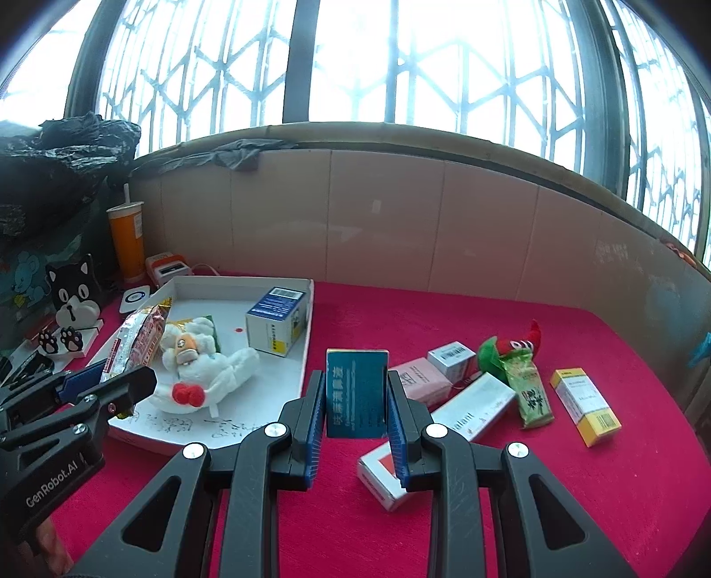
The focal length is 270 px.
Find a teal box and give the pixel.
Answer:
(357,387)

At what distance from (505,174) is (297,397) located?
49.5cm

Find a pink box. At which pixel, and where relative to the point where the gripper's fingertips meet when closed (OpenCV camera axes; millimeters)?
(420, 380), offset (67, 36, 128)

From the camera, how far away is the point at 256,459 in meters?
0.07

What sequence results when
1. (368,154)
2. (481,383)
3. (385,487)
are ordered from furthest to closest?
1. (368,154)
2. (481,383)
3. (385,487)

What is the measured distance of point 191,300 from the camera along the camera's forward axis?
0.42 m

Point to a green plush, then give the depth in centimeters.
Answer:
[507, 351], 27.6 centimeters

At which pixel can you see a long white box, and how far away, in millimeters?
(483,404), 226 millimeters

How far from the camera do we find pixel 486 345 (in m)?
0.29

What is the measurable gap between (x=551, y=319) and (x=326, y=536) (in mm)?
530

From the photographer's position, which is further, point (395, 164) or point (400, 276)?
point (400, 276)

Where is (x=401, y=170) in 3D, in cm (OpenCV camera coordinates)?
(8.7, -23.5, 42.4)

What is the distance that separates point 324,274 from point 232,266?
0.656 ft

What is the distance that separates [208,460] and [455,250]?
49.9cm

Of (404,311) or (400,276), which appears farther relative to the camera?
(400,276)

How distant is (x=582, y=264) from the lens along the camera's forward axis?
44.6 centimetres

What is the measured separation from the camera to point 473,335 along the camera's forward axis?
38.6 centimetres

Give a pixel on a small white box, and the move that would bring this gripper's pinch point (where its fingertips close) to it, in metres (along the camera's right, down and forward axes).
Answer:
(451, 358), offset (0.109, 0.020, 0.154)

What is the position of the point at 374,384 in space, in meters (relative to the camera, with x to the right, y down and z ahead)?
(0.009, 0.031, 0.105)

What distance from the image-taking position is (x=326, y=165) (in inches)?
17.02

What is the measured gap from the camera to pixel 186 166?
440 millimetres

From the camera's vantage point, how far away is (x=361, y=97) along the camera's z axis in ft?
1.78

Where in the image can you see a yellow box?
(585, 407)
